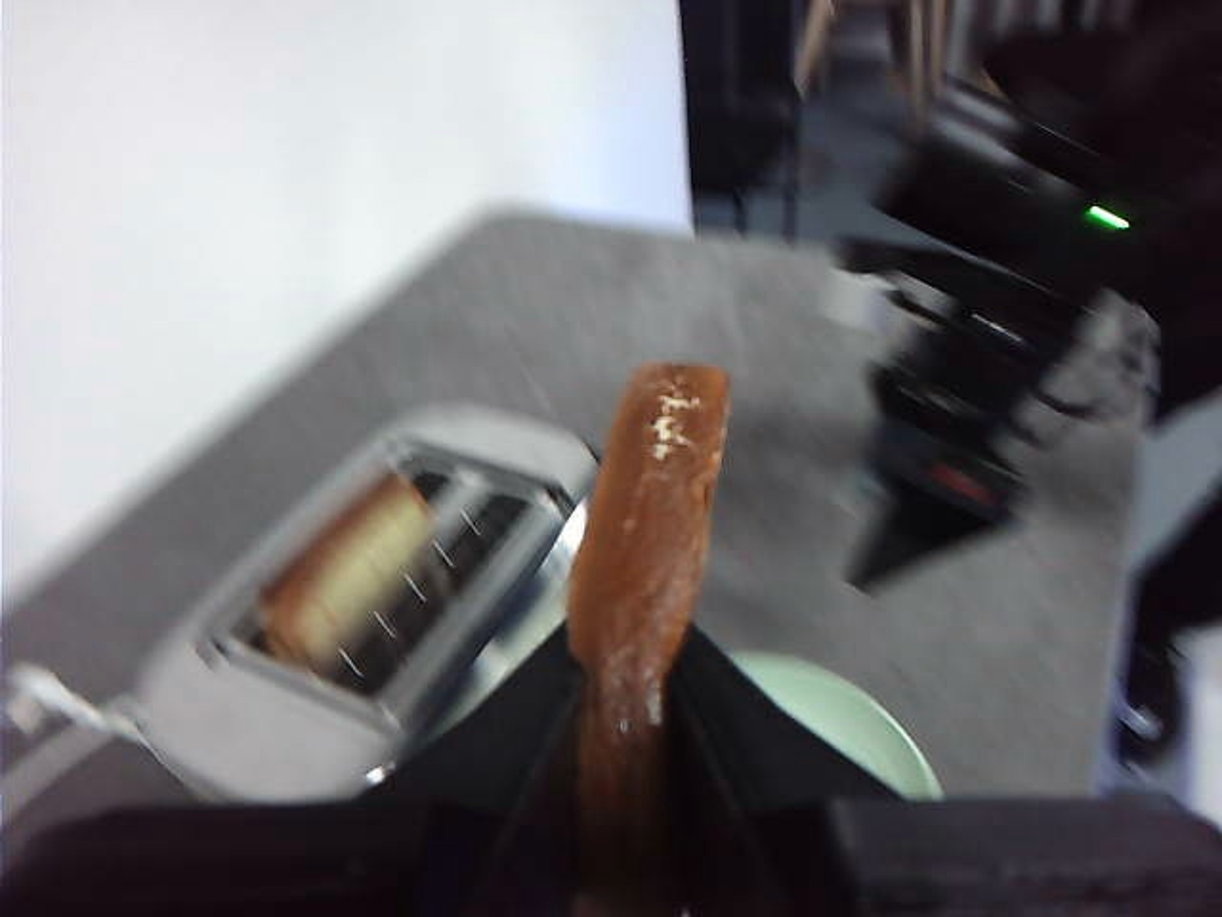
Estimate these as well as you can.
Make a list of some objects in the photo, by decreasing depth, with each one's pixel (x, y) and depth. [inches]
light green plate: [823, 702], 21.8 in
silver toaster: [505, 493], 18.7 in
bread slice: [325, 602], 15.9 in
bread slice: [636, 577], 4.2 in

